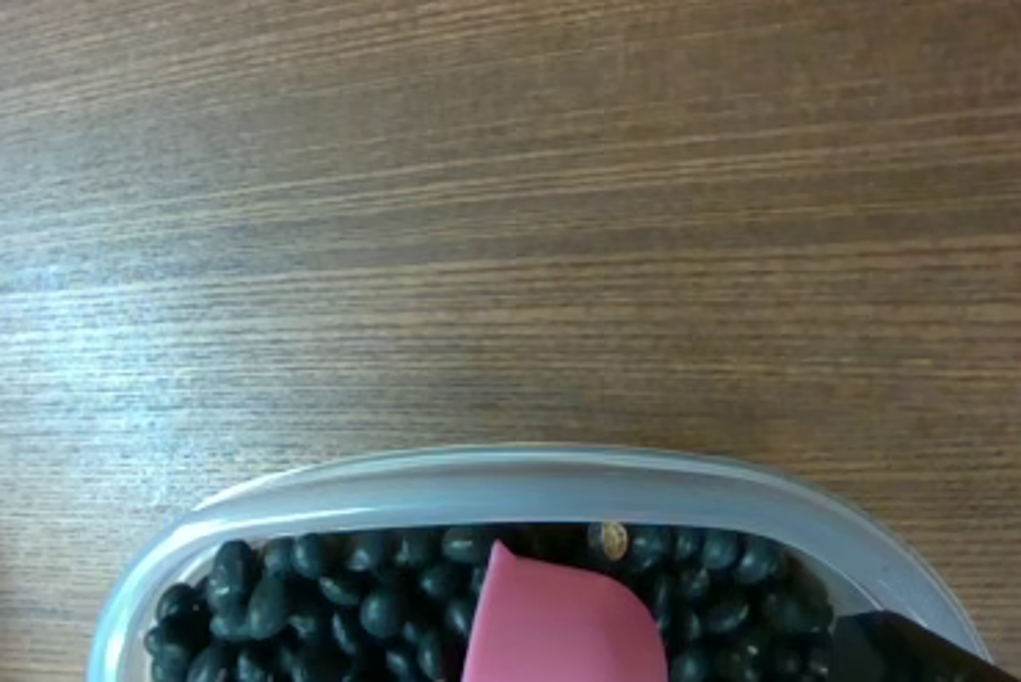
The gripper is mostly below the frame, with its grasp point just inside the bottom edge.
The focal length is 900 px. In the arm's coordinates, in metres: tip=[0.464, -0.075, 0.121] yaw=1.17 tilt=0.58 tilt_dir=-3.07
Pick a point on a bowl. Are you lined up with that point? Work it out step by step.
Bowl: at (456, 487)
Going straight down, the gripper lands at: (533, 548)
Gap right in the image ≈ -0.012 m
Gap up in the image ≈ 0.011 m
Image right, in the arm's axes = (cos(yaw), sin(yaw)) = (cos(1.17), sin(1.17)) = (0.390, 0.921)
Image up, in the arm's axes = (-sin(yaw), cos(yaw)) = (-0.921, 0.390)
Move = gap right × image right + gap up × image up = -0.012 × (0.390, 0.921) + 0.011 × (-0.921, 0.390) = (-0.015, -0.007) m
New position = tip + move = (0.464, -0.075) + (-0.015, -0.007) = (0.449, -0.082) m
Length of the move = √((-0.015)² + (-0.007)²) = 0.017 m
Lined up (within 0.02 m)? 0.017 < 0.02, so yes
